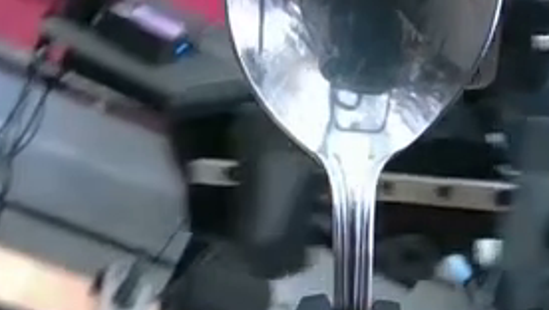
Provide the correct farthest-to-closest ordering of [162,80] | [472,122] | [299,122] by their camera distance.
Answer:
[162,80], [472,122], [299,122]

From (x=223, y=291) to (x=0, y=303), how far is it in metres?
0.211

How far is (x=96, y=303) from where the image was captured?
0.667 metres

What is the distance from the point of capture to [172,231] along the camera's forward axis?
2586 millimetres

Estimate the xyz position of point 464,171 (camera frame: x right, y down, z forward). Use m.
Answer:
(0.067, 0.006, 0.226)

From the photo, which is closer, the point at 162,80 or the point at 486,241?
the point at 486,241

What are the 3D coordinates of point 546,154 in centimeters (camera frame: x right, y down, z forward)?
(8.6, 0.0, 20.2)

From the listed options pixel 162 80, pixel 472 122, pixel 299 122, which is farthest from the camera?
pixel 162 80

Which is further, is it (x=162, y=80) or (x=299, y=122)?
(x=162, y=80)

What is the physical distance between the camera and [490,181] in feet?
0.721

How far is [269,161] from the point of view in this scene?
0.739ft

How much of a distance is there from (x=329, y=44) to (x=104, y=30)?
0.988 metres

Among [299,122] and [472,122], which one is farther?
[472,122]

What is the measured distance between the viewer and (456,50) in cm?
8.8

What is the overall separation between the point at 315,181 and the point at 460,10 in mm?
140

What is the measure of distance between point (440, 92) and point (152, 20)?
990mm

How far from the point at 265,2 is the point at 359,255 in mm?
37

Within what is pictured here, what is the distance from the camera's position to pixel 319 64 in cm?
8.9

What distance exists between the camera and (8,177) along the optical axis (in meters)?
2.375

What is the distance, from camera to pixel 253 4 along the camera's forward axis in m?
0.089

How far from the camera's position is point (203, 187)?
254 millimetres

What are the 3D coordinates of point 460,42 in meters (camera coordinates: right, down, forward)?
(0.025, -0.015, 0.088)

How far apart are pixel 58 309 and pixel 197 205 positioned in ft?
1.453
